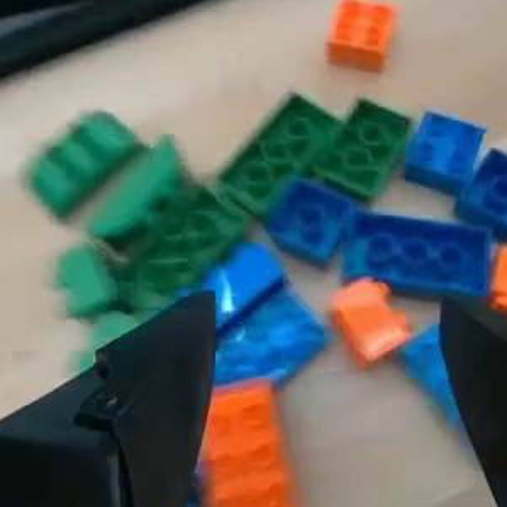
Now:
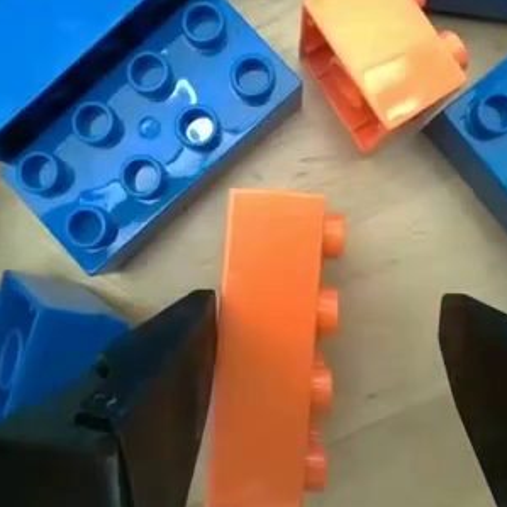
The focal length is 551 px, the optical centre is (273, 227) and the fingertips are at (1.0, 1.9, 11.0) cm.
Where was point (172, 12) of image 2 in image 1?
[266, 299]
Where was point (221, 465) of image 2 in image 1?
out of view
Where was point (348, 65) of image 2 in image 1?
[353, 329]
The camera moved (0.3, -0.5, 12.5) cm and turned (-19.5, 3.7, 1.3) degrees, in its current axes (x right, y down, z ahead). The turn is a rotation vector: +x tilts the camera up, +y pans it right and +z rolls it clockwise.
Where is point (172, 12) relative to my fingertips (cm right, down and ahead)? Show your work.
Same point in image 1: (266, 299)
Lens distortion: small
Without the rotation = (266, 299) rotated by (19.5, -3.7, -1.3) degrees = (229, 110)
Shift in y = 110 - 12 = 98 px
Pixels from centre = 110 - 227 = -117 px
Depth = (focal length · move down - pixels from centre · move ahead) / shift = (551 · (-0.5) - (-117) · 12.5) / 98 = (-275.5 - (-1462.5)) / 98 = 1187 / 98 = 12.1 cm
Right of the camera = (x - centre x) · depth / focal length = (172 - 273) · 12.1 / 551 = -2.2 cm
Down from the camera = (y - centre y) · depth / focal length = (12 - 227) · 12.1 / 551 = -4.7 cm
From the fingertips = (right, down, depth) - fingertips = (-2.2, -4.7, 12.1) - (1.0, 1.9, 11.0) = (-3.2, -6.6, 1.1) cm
Between the fingers? no
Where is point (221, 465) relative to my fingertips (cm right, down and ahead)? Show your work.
Same point in image 1: out of view, so can't triangulate
Depth by eye ≈ 11.0 cm
Right of the camera = (x - centre x) · depth / focal length = (221 - 273) · 11.0 / 551 = -1.0 cm
Down from the camera = (y - centre y) · depth / focal length = (465 - 227) · 11.0 / 551 = 4.8 cm
From the fingertips = (right, down, depth) - fingertips = (-1.0, 4.8, 11.0) - (1.0, 1.9, 11.0) = (-2.0, 2.9, 0.0) cm
Between the fingers? no
